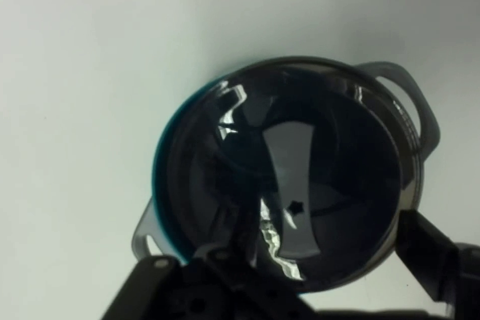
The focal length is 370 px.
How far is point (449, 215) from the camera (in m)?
0.262
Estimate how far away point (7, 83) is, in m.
0.230
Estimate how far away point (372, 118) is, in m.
0.146
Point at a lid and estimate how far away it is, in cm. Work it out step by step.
Location: (281, 173)
Edges: (164, 135), (404, 199)
Size in the image = sqrt((404 - 164)**2 + (199 - 135)**2) = 248 px
True size ~ 10.7 cm
Distance from the camera = focal length * true size / size in the image = 370 * 10.7 / 248 = 16.0 cm
